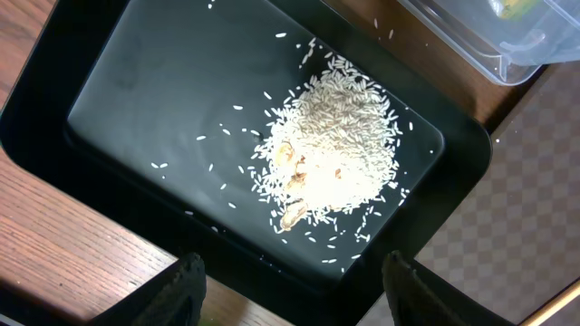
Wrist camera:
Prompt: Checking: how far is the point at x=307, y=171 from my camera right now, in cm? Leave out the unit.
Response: 22.0

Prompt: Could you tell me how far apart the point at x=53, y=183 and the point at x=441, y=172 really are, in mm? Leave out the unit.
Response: 270

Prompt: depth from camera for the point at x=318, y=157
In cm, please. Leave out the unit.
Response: 21.7

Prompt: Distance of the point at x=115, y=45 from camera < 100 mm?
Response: No

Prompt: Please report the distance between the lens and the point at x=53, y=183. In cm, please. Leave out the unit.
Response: 18.9

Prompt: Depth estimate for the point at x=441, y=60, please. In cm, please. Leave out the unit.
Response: 21.3

